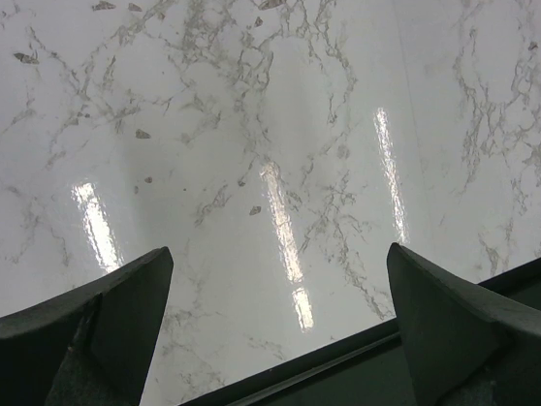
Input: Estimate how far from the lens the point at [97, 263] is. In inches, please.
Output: 11.1 inches
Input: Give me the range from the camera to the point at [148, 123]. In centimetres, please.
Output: 28.4 centimetres
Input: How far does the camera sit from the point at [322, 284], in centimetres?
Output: 33.8 centimetres
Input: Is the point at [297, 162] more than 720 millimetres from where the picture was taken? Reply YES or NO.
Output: NO
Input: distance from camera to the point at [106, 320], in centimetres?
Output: 9.5 centimetres
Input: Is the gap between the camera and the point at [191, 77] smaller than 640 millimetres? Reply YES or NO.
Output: YES
